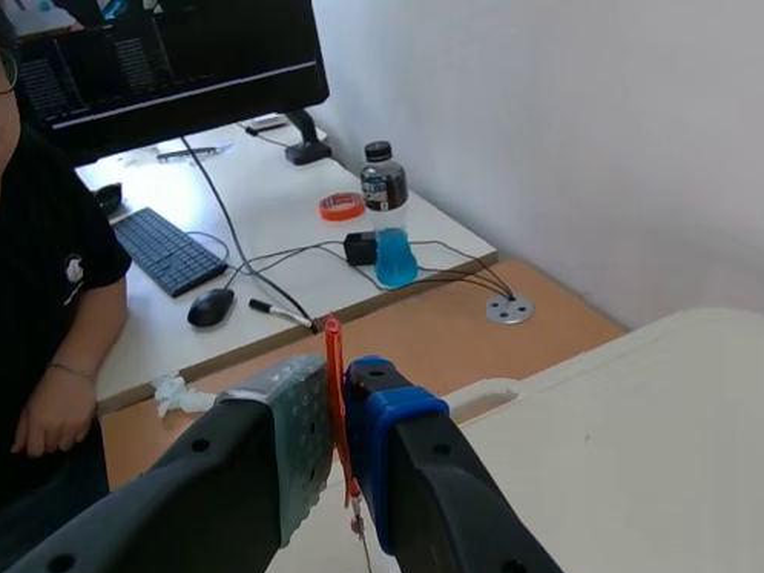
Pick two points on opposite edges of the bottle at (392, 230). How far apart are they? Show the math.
True size ≈ 22.8 cm
Edges: (378, 141), (401, 285)
Apparent size = √((401 − 378)² + (285 − 141)²) = 146 px
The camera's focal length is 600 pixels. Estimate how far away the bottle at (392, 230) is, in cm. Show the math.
Depth = focal length × true size ÷ apparent size = 600 × 22.8 ÷ 146 = 93.7 cm
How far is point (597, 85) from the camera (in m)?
0.71
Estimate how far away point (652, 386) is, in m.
0.43
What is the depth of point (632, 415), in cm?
41.5
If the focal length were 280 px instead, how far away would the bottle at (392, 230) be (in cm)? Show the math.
Depth = focal length × true size ÷ apparent size = 280 × 22.8 ÷ 146 = 43.7 cm
